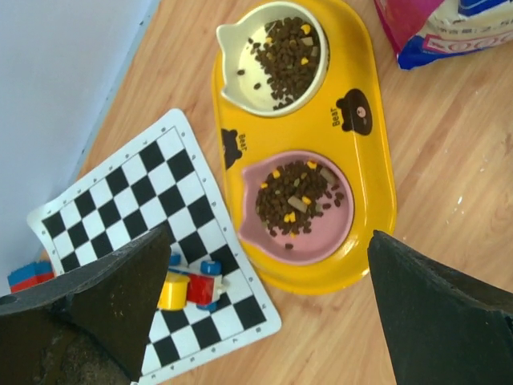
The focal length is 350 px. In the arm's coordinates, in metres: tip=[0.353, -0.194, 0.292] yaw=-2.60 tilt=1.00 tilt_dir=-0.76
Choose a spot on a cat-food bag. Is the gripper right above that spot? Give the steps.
Cat-food bag: pixel (436, 30)
Where the gripper would land: (354, 225)
Gap right in the picture ≈ 0.079 m
Gap up in the picture ≈ 0.165 m
Picture right, in the arm's axes = (cos(yaw), sin(yaw)) = (cos(-2.60), sin(-2.60)) = (-0.857, -0.516)
Picture up, in the arm's axes = (-sin(yaw), cos(yaw)) = (0.516, -0.857)
Move = gap right · picture right + gap up · picture up = 0.079 · (-0.857, -0.516) + 0.165 · (0.516, -0.857) = (0.017, -0.182) m
Target = tip + move = (0.353, -0.194) + (0.017, -0.182) = (0.370, -0.376) m
Distance to move = √(0.017² + (-0.182)²) = 0.183 m
Lined up (within 0.02 m)? 0.183 ≥ 0.02, so no
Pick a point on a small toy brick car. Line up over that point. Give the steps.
Small toy brick car: pixel (193, 286)
Where the gripper would land: (354, 225)
Gap right in the picture ≈ -0.190 m
Gap up in the picture ≈ -0.078 m
Picture right, in the arm's axes = (cos(yaw), sin(yaw)) = (cos(-2.60), sin(-2.60)) = (-0.857, -0.516)
Picture up, in the arm's axes = (-sin(yaw), cos(yaw)) = (0.516, -0.857)
Move = gap right · picture right + gap up · picture up = -0.190 · (-0.857, -0.516) + (-0.078) · (0.516, -0.857) = (0.123, 0.165) m
Target = tip + move = (0.353, -0.194) + (0.123, 0.165) = (0.476, -0.029) m
Distance to move = √(0.123² + 0.165²) = 0.206 m
Lined up already (within 0.02 m)? 0.206 ≥ 0.02, so no
